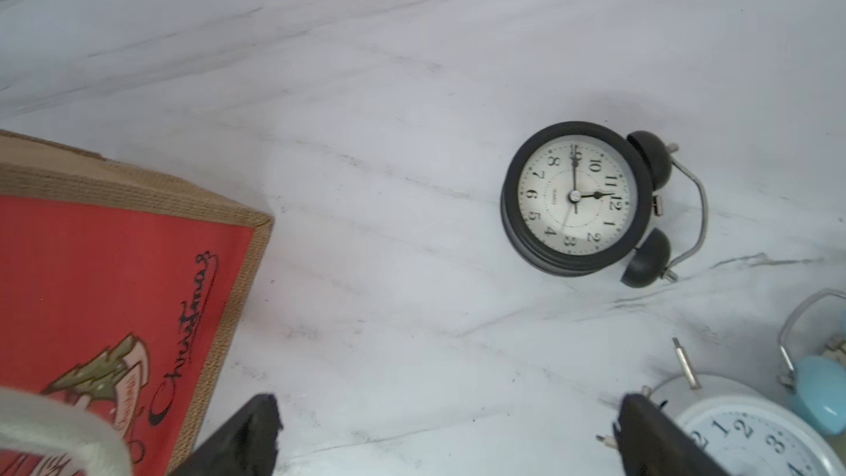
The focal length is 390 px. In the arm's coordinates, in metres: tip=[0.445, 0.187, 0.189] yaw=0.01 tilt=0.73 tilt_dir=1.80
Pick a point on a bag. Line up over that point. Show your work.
Bag: at (69, 276)
Where the gripper would land: (498, 347)
Gap right in the image ≈ -0.190 m
Gap up in the image ≈ 0.037 m
Image right, in the arm's axes = (cos(yaw), sin(yaw)) = (cos(0.01), sin(0.01)) = (1.000, 0.010)
Image up, in the arm's axes = (-sin(yaw), cos(yaw)) = (-0.010, 1.000)
Move = gap right × image right + gap up × image up = -0.190 × (1.000, 0.010) + 0.037 × (-0.010, 1.000) = (-0.190, 0.035) m
New position = tip + move = (0.445, 0.187) + (-0.190, 0.035) = (0.255, 0.222) m
Length of the move = √((-0.190)² + 0.035²) = 0.193 m
Lined up before the move (within 0.02 m)? 0.193 ≥ 0.02, so no
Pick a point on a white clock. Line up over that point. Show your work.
White clock: at (757, 469)
Where the gripper would land: (498, 347)
Gap right in the image ≈ 0.126 m
Gap up in the image ≈ -0.046 m
Image right, in the arm's axes = (cos(yaw), sin(yaw)) = (cos(0.01), sin(0.01)) = (1.000, 0.010)
Image up, in the arm's axes = (-sin(yaw), cos(yaw)) = (-0.010, 1.000)
Move = gap right × image right + gap up × image up = 0.126 × (1.000, 0.010) + (-0.046) × (-0.010, 1.000) = (0.126, -0.045) m
New position = tip + move = (0.445, 0.187) + (0.126, -0.045) = (0.571, 0.142) m
Length of the move = √(0.126² + (-0.045)²) = 0.134 m
Lined up before the move (within 0.02 m)? 0.134 ≥ 0.02, so no
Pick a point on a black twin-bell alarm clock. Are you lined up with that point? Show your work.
Black twin-bell alarm clock: at (579, 199)
Where the gripper would land: (498, 347)
Gap right in the image ≈ 0.052 m
Gap up in the image ≈ 0.080 m
Image right, in the arm's axes = (cos(yaw), sin(yaw)) = (cos(0.01), sin(0.01)) = (1.000, 0.010)
Image up, in the arm's axes = (-sin(yaw), cos(yaw)) = (-0.010, 1.000)
Move = gap right × image right + gap up × image up = 0.052 × (1.000, 0.010) + 0.080 × (-0.010, 1.000) = (0.051, 0.081) m
New position = tip + move = (0.445, 0.187) + (0.051, 0.081) = (0.496, 0.268) m
Length of the move = √(0.051² + 0.081²) = 0.096 m
Lined up (within 0.02 m)? 0.096 ≥ 0.02, so no
